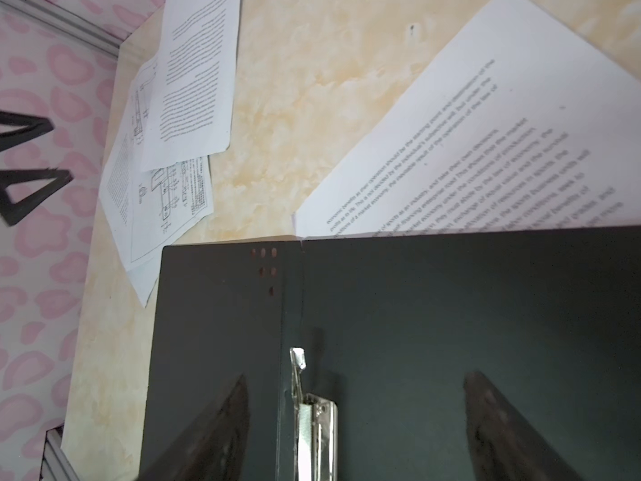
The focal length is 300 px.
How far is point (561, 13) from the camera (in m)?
0.155
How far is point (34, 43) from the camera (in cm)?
56.2
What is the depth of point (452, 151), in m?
0.181
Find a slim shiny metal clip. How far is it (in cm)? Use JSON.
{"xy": [313, 409], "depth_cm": 19.3}
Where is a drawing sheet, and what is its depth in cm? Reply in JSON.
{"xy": [524, 138], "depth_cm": 15.9}
